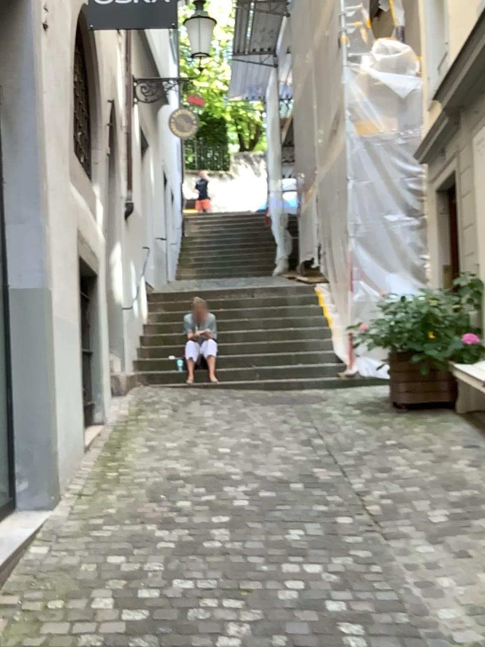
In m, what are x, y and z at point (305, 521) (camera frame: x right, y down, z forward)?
(0.33, 1.05, 4.28)

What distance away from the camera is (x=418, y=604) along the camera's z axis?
10.5ft

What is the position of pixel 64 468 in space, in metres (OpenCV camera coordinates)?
(-1.06, 0.86, 4.75)

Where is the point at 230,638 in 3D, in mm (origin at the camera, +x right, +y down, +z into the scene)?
(-43, 1132, 2873)

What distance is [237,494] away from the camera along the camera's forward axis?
4.83 meters

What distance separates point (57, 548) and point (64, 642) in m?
1.08

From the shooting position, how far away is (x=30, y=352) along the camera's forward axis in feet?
15.3

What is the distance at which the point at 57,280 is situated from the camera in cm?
485

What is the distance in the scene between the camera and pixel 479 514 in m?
4.25

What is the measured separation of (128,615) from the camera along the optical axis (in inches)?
120

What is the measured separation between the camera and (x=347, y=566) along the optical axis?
360 cm

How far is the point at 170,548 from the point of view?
12.7 ft

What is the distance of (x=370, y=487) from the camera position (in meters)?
4.90
